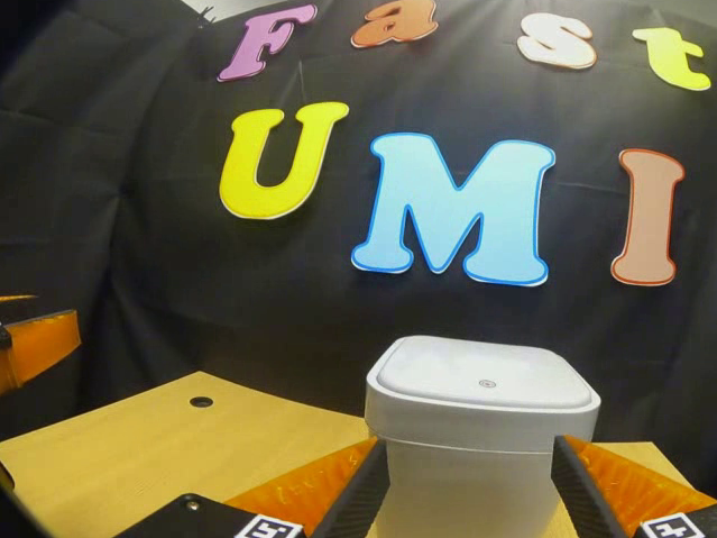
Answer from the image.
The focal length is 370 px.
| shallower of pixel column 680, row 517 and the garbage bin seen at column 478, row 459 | pixel column 680, row 517 |
